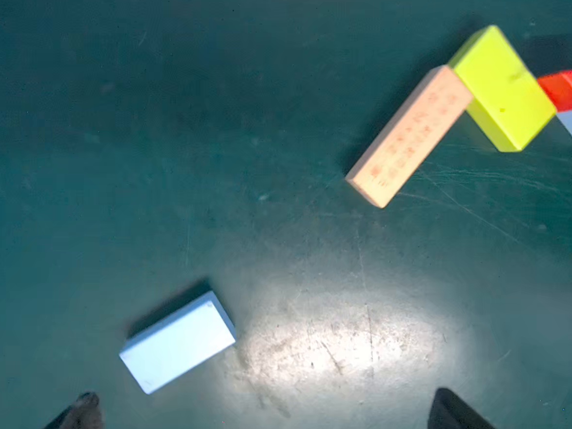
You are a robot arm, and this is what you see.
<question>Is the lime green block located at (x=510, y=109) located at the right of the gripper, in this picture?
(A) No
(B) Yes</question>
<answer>(B)</answer>
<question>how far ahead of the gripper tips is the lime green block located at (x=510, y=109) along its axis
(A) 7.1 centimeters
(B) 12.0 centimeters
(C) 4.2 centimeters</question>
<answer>(B)</answer>
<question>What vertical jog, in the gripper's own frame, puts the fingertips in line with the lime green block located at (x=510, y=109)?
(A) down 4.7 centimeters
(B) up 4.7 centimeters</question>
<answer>(B)</answer>
